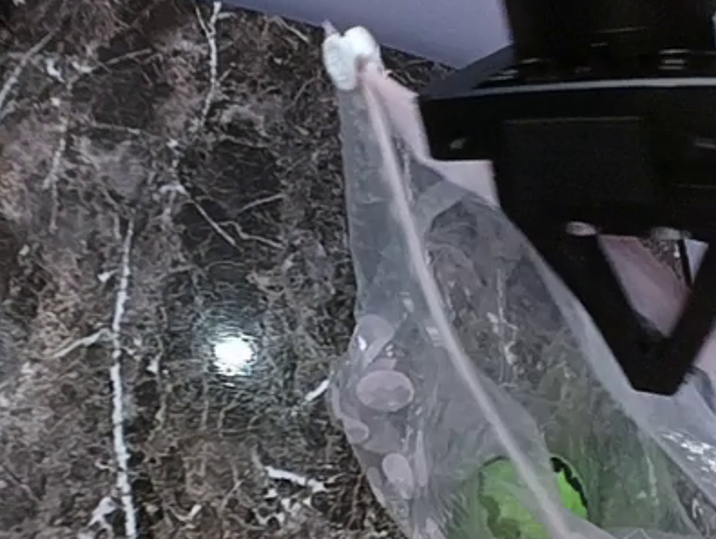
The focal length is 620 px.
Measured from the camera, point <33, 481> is 32 centimeters away.
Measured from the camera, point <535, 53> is 12 centimeters away.
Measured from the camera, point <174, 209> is 43 centimeters away.
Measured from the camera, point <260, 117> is 50 centimeters away.
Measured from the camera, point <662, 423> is 17 centimeters away.
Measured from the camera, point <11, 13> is 47 centimeters away.
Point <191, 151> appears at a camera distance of 46 centimeters.
